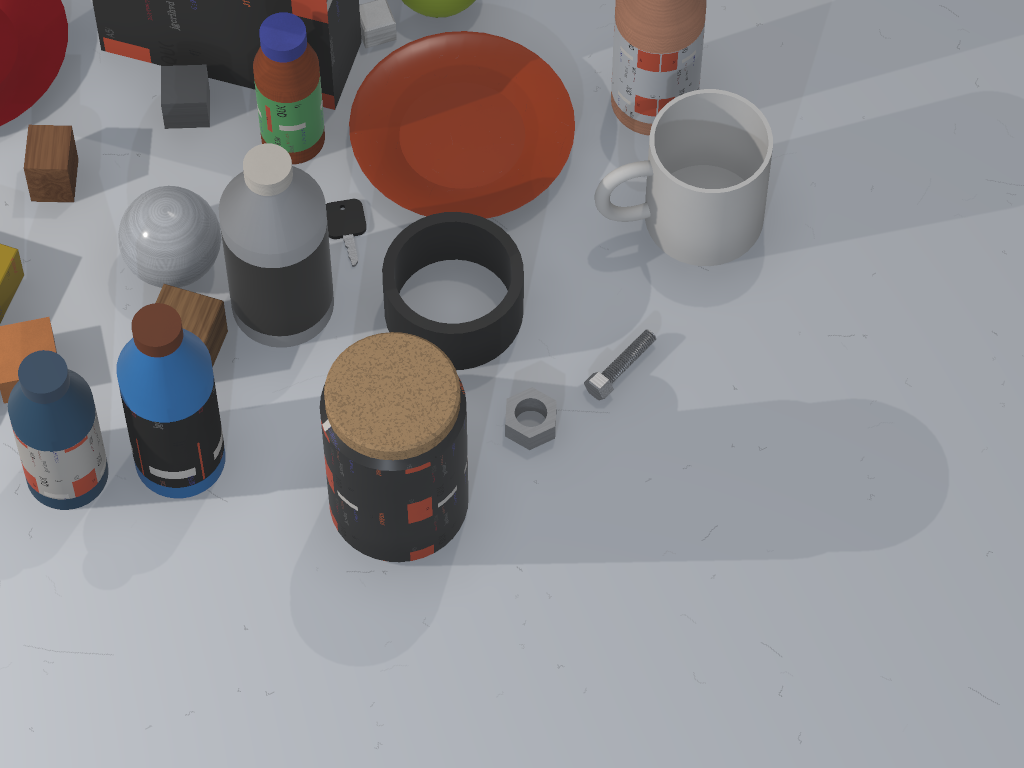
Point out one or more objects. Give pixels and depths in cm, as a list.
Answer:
- bottle (57, 432): 212.4 cm
- plate (462, 125): 234.3 cm

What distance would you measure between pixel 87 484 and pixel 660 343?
382 millimetres

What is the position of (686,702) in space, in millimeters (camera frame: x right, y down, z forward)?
(107, 196, 2145)

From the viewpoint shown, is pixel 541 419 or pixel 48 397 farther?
pixel 541 419

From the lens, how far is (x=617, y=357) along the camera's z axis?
2251 millimetres

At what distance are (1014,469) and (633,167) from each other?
1.019 feet

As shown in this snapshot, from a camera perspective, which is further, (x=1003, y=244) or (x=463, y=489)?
(x=1003, y=244)

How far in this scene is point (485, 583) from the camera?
2.184 metres

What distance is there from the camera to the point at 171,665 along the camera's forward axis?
7.075ft

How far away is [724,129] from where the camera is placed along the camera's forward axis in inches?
90.01

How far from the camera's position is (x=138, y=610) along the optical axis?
2174 mm

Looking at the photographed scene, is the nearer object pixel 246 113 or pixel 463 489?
pixel 463 489

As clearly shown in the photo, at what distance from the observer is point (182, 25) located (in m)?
2.317

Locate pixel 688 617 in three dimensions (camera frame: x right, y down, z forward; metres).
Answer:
(0.110, 0.146, 2.173)

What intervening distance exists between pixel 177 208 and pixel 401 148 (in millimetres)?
176

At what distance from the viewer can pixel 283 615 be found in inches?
85.55

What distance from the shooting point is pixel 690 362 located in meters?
2.260

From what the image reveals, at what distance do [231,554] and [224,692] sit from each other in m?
0.094
